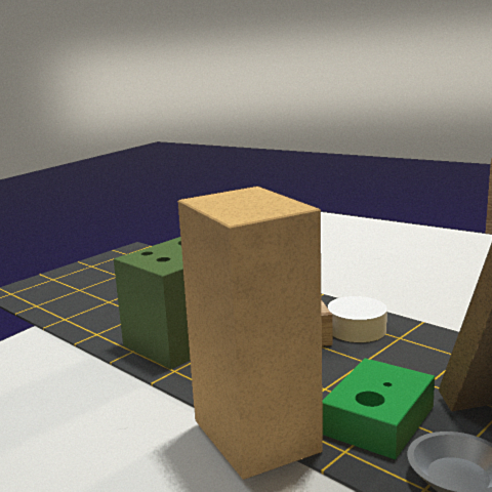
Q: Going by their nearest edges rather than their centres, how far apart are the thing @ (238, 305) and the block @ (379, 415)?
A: About 10 millimetres
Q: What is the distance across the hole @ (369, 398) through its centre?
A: About 18 millimetres
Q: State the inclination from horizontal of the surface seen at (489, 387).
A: About 70 degrees
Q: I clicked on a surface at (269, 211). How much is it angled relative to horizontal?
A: About 0 degrees
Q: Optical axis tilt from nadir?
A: About 72 degrees
